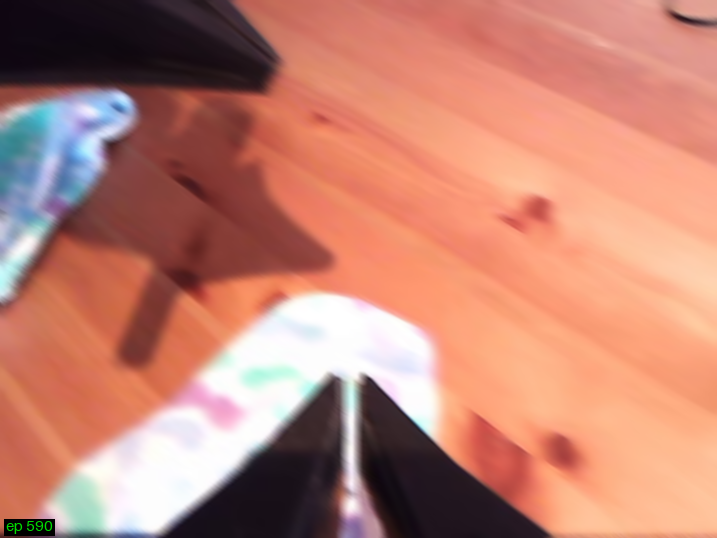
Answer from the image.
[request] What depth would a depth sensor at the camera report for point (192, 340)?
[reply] 0.359m
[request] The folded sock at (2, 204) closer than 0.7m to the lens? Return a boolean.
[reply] True
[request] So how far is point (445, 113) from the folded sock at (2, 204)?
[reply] 0.272m
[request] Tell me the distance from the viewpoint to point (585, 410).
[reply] 0.310m
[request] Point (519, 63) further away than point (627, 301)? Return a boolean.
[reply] True
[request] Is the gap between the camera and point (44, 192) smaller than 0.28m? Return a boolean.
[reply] False
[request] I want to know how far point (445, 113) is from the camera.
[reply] 0.418m
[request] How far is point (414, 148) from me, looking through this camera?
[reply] 0.407m
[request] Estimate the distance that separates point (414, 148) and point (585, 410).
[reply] 0.177m
